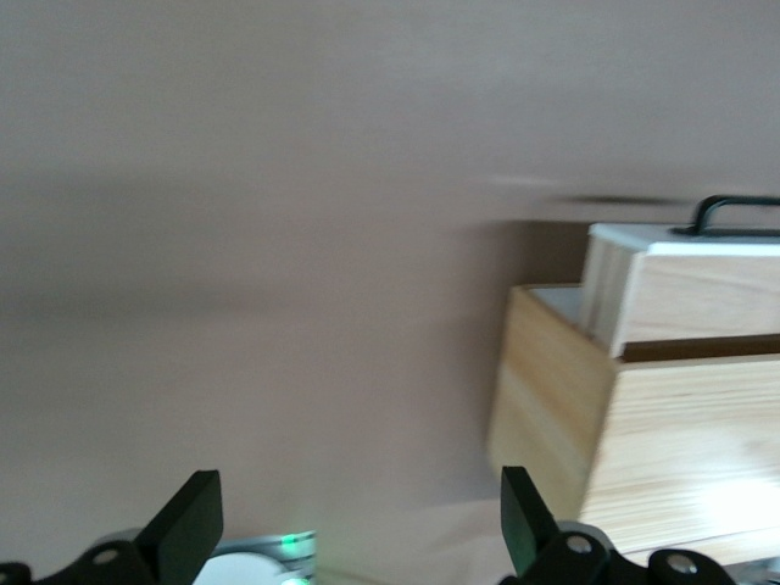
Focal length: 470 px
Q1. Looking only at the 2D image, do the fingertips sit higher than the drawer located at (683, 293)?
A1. no

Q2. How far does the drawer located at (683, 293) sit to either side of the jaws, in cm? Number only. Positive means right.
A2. 27.3

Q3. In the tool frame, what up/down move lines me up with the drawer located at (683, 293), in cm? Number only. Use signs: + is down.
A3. -4.3

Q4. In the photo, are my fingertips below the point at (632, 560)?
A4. no

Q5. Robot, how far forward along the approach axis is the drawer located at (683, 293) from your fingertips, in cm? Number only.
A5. 26.8

